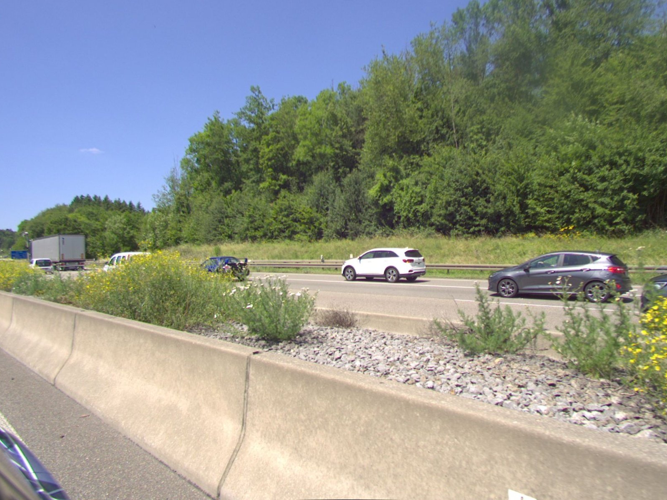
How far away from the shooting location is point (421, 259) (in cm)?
1915

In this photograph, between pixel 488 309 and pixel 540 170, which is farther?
pixel 540 170

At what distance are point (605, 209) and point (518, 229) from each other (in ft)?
19.9

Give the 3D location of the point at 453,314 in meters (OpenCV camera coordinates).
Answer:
(2.85, 1.49, 9.79)

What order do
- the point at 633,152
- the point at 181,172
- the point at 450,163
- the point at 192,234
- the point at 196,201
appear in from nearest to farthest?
1. the point at 633,152
2. the point at 450,163
3. the point at 192,234
4. the point at 196,201
5. the point at 181,172

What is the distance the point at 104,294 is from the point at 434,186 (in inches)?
1132

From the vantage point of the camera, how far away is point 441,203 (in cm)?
3018

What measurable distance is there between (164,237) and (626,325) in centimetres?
6239

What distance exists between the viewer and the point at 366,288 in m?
17.7

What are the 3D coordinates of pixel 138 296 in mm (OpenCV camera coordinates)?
(-2383, 558, 5204)

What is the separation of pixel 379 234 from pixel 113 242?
64006 millimetres

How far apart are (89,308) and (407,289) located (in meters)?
12.8

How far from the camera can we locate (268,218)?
4560cm

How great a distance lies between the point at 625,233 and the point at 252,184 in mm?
44480

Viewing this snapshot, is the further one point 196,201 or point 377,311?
point 196,201

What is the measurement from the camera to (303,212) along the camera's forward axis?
41106 mm

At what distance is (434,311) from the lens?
10.3 m

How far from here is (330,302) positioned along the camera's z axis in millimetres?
13007

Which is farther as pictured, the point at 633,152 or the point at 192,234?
the point at 192,234

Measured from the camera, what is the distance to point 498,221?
2888 centimetres

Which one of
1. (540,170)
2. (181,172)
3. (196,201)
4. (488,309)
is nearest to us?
(488,309)

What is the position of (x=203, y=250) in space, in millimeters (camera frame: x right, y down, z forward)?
(-15785, 45, 51204)

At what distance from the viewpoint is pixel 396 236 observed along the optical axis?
34.9 meters
